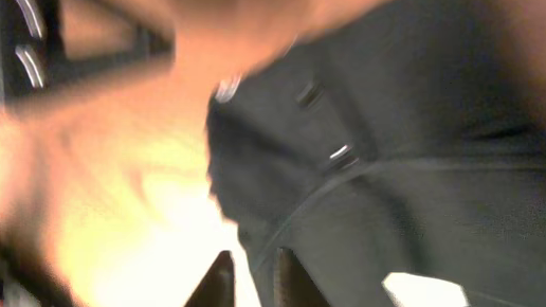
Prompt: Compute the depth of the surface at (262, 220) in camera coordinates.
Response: Roughly 26.5cm

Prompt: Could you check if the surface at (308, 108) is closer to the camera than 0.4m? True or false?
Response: True

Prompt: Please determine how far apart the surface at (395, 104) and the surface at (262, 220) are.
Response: Roughly 12.7cm

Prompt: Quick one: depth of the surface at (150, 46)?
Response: Roughly 16.2cm

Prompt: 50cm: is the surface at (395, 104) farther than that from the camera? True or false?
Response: False

